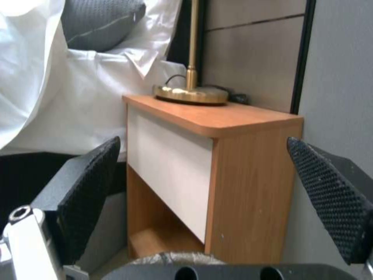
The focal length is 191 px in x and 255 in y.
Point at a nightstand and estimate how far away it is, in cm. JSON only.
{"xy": [217, 155], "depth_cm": 28.2}
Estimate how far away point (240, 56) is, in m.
0.554
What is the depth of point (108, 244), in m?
0.626
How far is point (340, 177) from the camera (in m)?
0.081
